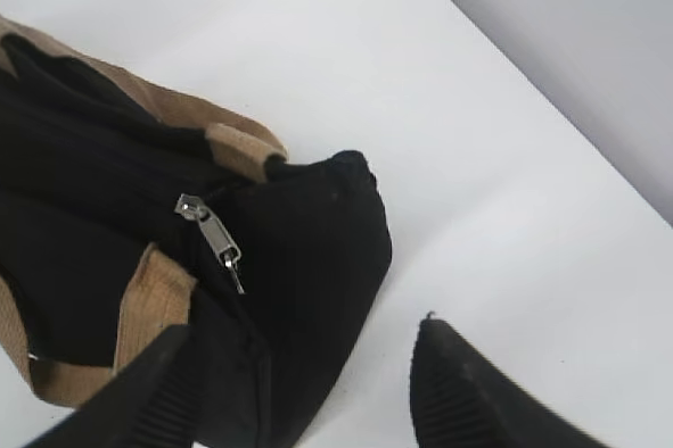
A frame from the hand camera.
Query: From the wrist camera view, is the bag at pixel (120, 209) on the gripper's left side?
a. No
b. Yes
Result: b.
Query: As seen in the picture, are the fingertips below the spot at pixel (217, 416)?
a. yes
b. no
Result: b.
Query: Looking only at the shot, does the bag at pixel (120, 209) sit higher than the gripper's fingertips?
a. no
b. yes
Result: b.
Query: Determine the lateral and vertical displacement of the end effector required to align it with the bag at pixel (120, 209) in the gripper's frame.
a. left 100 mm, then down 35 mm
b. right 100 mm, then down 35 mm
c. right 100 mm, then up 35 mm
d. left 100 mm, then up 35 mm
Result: a.
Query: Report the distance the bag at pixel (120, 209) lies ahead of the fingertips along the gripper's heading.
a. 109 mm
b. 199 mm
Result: b.
